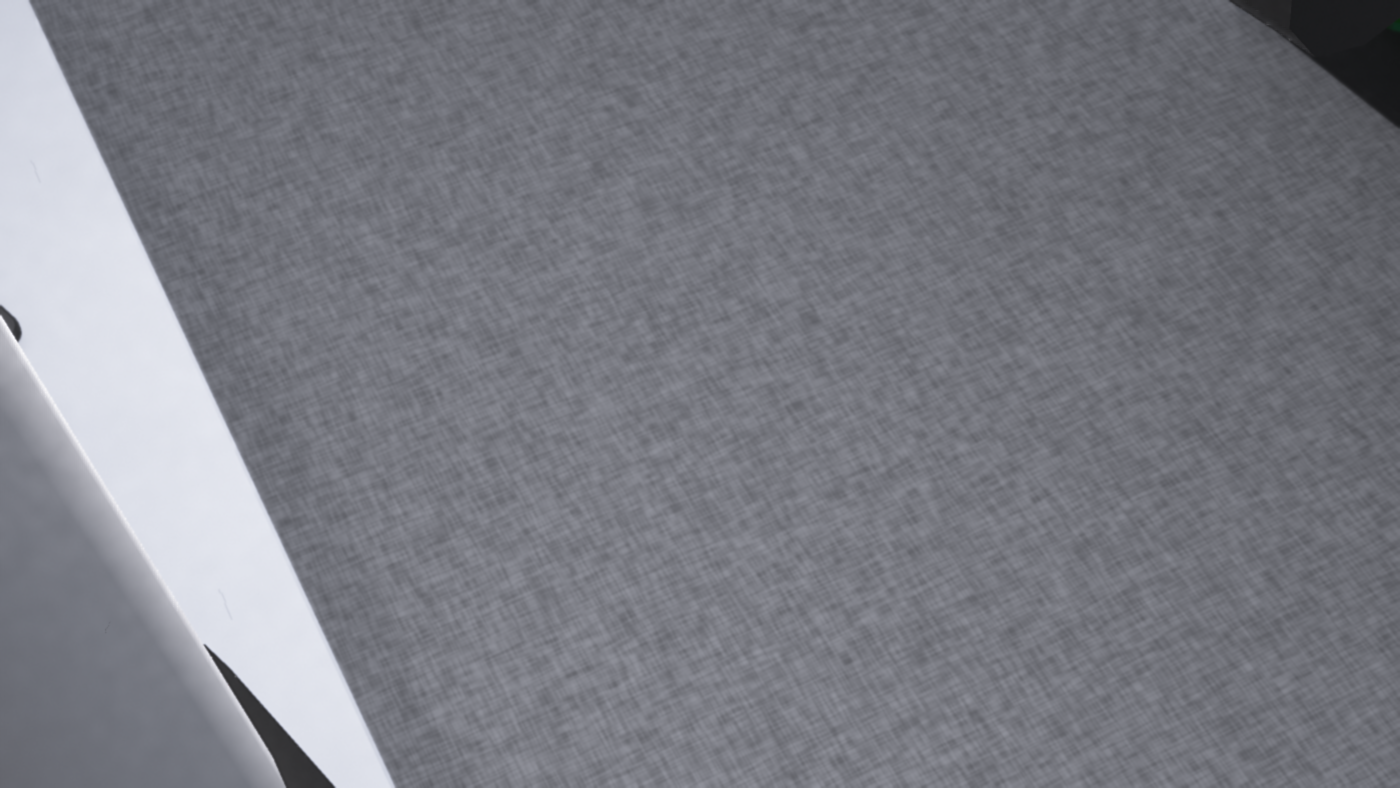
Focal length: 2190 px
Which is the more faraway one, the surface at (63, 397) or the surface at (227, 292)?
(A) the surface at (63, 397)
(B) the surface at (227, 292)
B
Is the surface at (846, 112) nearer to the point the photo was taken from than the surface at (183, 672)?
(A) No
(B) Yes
A
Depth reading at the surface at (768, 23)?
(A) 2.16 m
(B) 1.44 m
A
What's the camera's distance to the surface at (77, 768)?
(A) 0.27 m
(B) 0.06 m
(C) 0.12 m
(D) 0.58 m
D
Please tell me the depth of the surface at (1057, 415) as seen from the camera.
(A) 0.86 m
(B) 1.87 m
B
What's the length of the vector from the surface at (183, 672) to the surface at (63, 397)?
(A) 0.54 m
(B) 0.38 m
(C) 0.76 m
A
